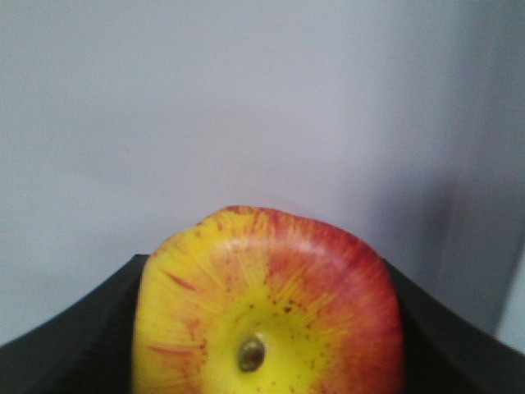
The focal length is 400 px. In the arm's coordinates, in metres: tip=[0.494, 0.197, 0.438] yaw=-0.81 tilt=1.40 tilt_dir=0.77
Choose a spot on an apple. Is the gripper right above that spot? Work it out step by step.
Apple: pixel (271, 307)
Spot straight below the gripper: (261, 282)
Error right in the image ≈ 0.003 m
Error up in the image ≈ -0.023 m
Image right, in the arm's axes = (cos(yaw), sin(yaw)) = (cos(-0.81), sin(-0.81)) = (0.689, -0.724)
Image up, in the arm's axes = (-sin(yaw), cos(yaw)) = (0.724, 0.689)
Move = error right * image right + error up * image up = 0.003 * (0.689, -0.724) + (-0.023) * (0.724, 0.689) = (-0.015, -0.018) m
New position = tip + move = (0.494, 0.197) + (-0.015, -0.018) = (0.479, 0.179) m
Distance to move = sqrt((-0.015)^2 + (-0.018)^2) = 0.023 m
Lined up (within 0.02 m)? 0.023 >= 0.02, so no
